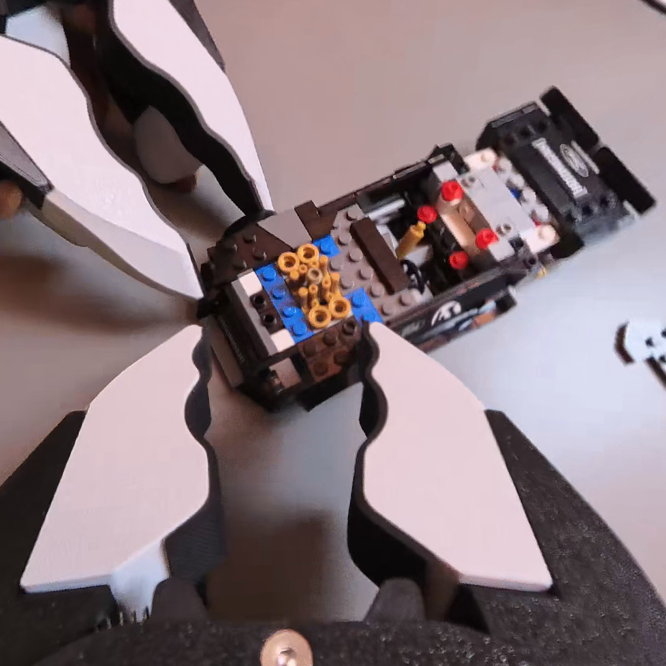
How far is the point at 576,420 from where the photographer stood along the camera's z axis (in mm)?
179

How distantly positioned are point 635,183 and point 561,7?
0.14 meters

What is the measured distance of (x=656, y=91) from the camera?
0.24 m

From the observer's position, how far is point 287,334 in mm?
150

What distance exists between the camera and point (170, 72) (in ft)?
0.47

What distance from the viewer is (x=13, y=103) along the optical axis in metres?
0.11

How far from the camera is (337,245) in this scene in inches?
6.55

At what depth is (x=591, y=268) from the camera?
0.20 m

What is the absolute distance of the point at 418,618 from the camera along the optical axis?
56 millimetres

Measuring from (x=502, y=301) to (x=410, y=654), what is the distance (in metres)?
0.16

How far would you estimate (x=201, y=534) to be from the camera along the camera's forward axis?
0.07 m

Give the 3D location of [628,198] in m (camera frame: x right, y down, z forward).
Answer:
(0.111, -0.050, 0.184)

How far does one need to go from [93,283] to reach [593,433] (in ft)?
0.70

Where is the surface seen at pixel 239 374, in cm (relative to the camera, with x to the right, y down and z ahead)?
(-3.8, 1.7, 16.5)

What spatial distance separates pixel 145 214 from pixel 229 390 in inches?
2.84

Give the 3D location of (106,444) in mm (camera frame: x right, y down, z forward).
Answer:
(-45, 22, 78)
